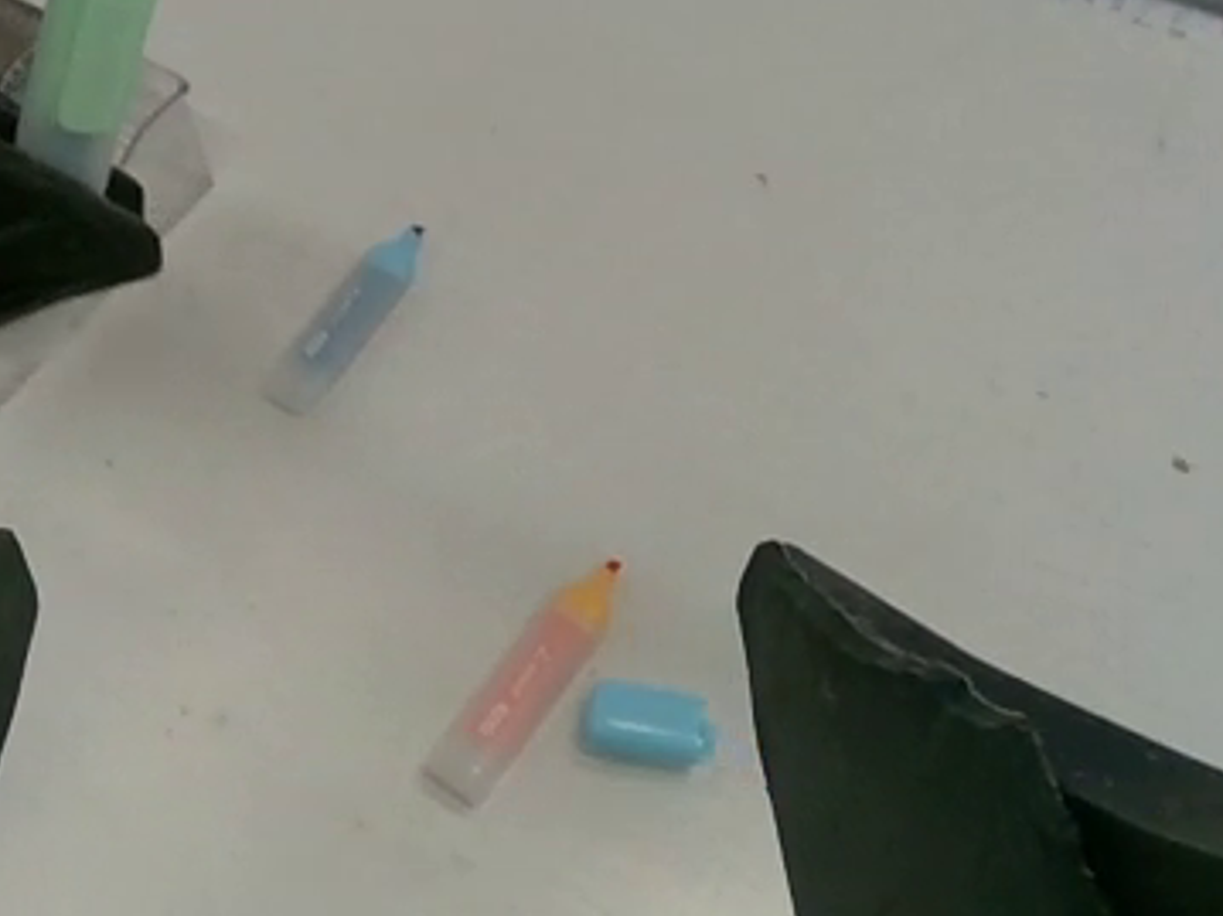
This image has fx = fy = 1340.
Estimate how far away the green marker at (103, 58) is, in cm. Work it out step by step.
True size ≈ 2.3 cm
Edge pixels: (39, 43), (142, 68)
Apparent size = √((142 - 39)² + (68 - 43)²) = 106 px
Depth = focal length · true size / apparent size = 1340 · 2.3 / 106 = 29.1 cm
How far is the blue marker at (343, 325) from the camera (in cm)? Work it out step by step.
True size ≈ 10.1 cm
Edge pixels: (281, 404), (421, 229)
Apparent size = √((421 - 281)² + (404 - 229)²) = 224 px
Depth = focal length · true size / apparent size = 1340 · 10.1 / 224 = 60.4 cm
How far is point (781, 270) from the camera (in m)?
0.570
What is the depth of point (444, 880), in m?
0.458
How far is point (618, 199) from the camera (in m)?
0.599
